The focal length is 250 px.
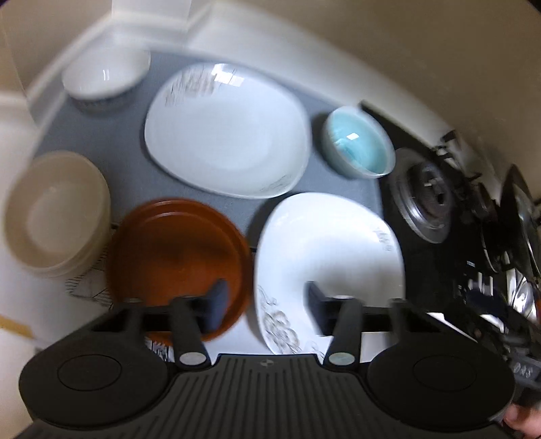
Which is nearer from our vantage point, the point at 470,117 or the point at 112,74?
the point at 112,74

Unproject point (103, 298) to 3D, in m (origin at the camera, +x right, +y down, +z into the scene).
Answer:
(-0.151, 0.065, 0.187)

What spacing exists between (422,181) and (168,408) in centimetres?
47.1

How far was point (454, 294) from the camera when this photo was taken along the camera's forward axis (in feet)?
1.293

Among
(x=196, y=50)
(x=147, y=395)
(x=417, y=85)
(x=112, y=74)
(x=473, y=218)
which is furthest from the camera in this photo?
(x=473, y=218)

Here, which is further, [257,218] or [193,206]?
[257,218]

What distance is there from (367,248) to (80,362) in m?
0.320

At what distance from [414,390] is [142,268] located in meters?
0.223

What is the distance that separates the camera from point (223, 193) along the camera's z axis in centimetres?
25.5

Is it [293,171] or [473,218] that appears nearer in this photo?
[293,171]

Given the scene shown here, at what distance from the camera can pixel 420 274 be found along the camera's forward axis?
1.184 ft

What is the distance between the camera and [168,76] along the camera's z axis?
0.288 m

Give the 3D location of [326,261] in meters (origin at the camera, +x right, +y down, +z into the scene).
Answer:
(0.066, 0.040, 0.286)

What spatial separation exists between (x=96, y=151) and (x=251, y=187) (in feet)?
0.609

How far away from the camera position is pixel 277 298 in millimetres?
240

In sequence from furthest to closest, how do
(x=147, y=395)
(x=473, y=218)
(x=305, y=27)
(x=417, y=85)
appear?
(x=473, y=218), (x=417, y=85), (x=305, y=27), (x=147, y=395)

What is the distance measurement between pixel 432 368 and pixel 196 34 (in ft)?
1.734

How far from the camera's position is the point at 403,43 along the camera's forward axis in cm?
36.5

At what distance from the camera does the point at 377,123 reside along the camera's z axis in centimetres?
44.6

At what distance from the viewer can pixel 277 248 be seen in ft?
0.826

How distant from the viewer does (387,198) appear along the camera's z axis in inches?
14.80

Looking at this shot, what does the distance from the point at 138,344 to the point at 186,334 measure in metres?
0.016

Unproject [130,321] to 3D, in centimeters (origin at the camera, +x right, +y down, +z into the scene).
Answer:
(-4.9, 3.3, 7.5)
